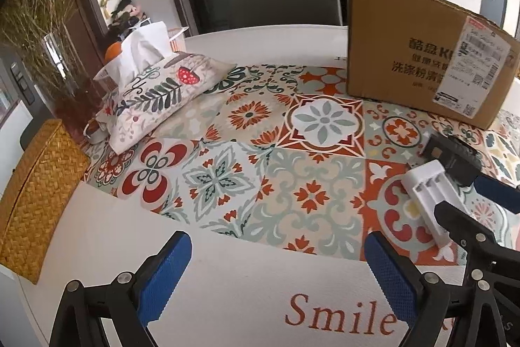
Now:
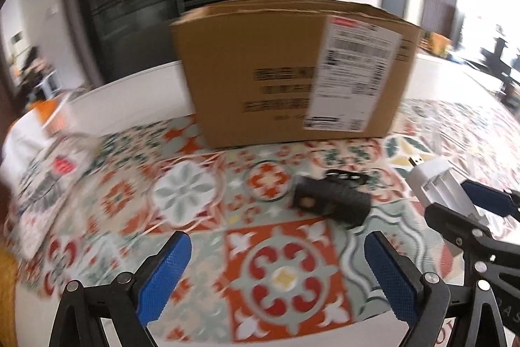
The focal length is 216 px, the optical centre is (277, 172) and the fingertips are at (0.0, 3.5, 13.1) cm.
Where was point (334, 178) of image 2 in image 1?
[455, 142]
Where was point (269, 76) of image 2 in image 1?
[419, 47]
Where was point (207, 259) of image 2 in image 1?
[346, 179]
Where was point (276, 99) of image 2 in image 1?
[419, 67]
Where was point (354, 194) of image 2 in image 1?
[470, 156]
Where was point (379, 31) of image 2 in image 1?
[496, 38]
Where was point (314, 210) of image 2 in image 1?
[440, 162]
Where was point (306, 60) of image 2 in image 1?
[447, 43]
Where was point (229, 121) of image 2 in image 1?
[377, 74]
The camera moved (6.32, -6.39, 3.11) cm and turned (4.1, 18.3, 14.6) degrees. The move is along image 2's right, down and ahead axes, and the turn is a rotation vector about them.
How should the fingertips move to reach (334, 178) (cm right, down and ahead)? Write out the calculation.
In image 1: (455, 142)
Lens distortion: too large to triangulate
Depth ≈ 19.5 cm
Right of the camera = (x − centre x) × depth ÷ focal length = (334 − 277) × 19.5 ÷ 216 = 5.1 cm
Down from the camera = (y − centre y) × depth ÷ focal length = (178 − 172) × 19.5 ÷ 216 = 0.5 cm
From the fingertips = (right, down, depth) − fingertips = (5.1, 0.5, 19.5) − (0.0, 3.5, 13.1) = (5.1, -3.0, 6.4) cm
Between the fingers? no
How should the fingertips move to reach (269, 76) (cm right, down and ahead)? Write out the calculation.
In image 1: (419, 47)
Lens distortion: too large to triangulate
Depth ≈ 18.2 cm
Right of the camera ≈ -0.8 cm
Down from the camera ≈ -8.8 cm
From the fingertips = (right, down, depth) − fingertips = (-0.8, -8.8, 18.2) − (0.0, 3.5, 13.1) = (-0.8, -12.3, 5.1) cm
Between the fingers? no
